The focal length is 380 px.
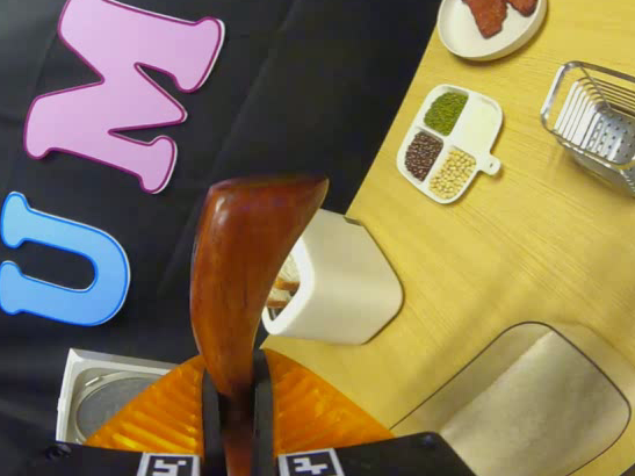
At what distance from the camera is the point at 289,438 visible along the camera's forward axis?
90mm

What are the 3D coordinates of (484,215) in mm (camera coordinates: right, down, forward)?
(199, -23, 406)

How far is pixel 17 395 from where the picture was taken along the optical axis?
648mm

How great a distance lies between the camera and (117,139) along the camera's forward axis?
0.547m

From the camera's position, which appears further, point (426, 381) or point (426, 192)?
point (426, 192)

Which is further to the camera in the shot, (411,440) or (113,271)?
(113,271)

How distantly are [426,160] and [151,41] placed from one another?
48.4cm

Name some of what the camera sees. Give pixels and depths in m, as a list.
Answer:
- small divided dish (449,144): 0.460 m
- wooden spoon (243,260): 0.094 m
- plate (492,7): 0.371 m

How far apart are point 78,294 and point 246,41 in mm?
669

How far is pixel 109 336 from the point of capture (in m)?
0.726

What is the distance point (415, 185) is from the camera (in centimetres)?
51.5

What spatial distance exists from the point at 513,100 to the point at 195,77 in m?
0.491

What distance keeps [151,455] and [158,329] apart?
792mm

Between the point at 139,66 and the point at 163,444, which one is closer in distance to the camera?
the point at 163,444

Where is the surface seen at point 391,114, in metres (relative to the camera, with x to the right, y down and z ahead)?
(0.158, -0.270, 0.696)

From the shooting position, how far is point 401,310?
19.47 inches

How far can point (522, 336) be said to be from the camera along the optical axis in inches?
12.56

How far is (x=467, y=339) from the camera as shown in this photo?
38.4 centimetres
